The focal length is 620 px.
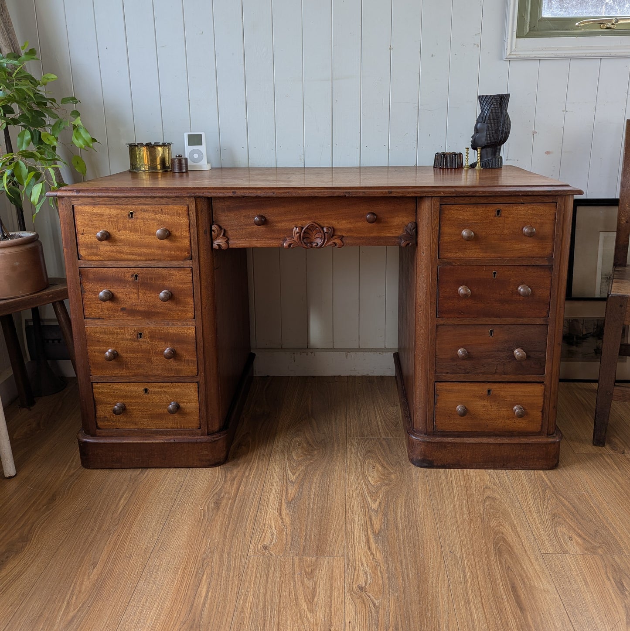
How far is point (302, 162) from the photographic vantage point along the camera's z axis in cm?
242

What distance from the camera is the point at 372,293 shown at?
2578 mm

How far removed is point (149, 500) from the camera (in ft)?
5.91

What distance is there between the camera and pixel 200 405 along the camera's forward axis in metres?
1.94

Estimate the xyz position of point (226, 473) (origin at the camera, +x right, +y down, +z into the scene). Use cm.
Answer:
(-28, 49, 194)

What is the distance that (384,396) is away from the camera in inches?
97.4

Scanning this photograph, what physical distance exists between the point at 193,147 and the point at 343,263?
0.74m

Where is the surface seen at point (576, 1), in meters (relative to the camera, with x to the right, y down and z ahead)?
(0.94, -1.13, 2.22)

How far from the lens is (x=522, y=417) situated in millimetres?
1915

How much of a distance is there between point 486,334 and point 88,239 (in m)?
1.21

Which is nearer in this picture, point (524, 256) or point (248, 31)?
point (524, 256)

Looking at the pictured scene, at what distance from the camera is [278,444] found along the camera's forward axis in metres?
2.11

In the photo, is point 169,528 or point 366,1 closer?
point 169,528

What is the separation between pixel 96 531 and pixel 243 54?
171 centimetres

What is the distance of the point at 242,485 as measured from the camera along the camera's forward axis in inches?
73.8

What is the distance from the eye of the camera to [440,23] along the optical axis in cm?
226

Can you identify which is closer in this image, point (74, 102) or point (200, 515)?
point (200, 515)

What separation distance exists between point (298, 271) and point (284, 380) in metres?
0.47

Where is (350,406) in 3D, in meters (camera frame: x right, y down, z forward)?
(0.14, 0.35, 2.39)

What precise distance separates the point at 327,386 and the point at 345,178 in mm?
934

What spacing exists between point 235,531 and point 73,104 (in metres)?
1.73
